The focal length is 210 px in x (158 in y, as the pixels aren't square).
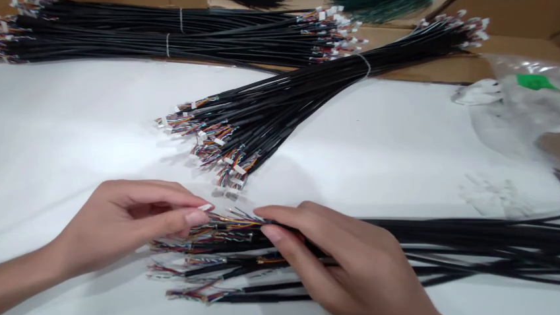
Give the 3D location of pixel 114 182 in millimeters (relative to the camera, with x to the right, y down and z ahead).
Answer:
(-114, 25, 122)

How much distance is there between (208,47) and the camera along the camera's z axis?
275 millimetres

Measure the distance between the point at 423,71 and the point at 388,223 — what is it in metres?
0.33

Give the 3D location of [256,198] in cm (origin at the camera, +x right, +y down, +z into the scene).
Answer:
(-2.7, 5.9, 23.9)

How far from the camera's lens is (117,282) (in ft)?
0.53

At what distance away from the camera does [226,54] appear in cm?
28.9

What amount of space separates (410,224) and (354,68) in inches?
9.86

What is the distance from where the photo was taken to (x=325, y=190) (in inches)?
10.59

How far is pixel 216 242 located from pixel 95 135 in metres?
0.21

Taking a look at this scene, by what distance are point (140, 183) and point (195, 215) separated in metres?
0.05

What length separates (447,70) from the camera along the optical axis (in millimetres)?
424

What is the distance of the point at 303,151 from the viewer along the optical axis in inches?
11.07

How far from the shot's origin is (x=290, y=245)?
158mm

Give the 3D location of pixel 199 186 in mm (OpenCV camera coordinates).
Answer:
(-89, 43, 223)

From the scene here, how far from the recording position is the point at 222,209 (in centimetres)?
22.1

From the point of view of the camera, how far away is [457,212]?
0.31 meters

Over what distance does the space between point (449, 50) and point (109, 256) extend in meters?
0.58

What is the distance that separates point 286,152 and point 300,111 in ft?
0.23
